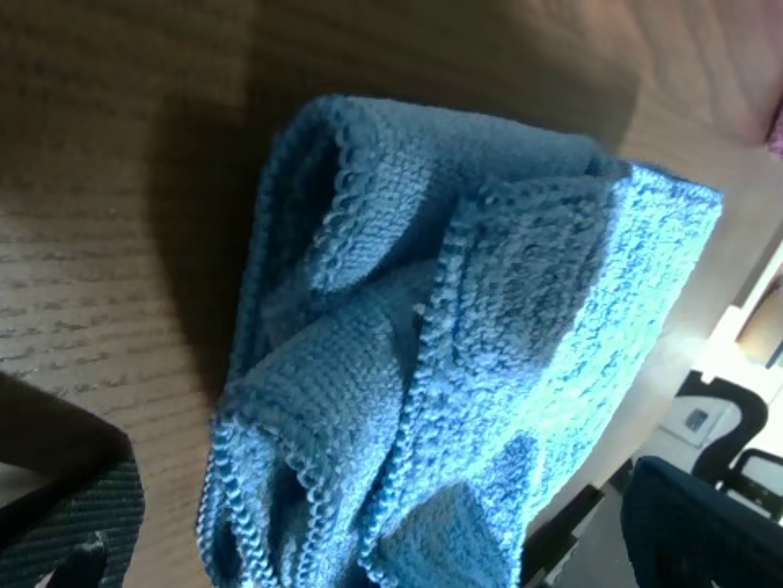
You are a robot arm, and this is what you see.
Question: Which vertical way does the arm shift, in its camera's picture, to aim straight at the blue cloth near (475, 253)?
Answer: Up

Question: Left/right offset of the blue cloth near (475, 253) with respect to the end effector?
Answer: 16 mm to the right

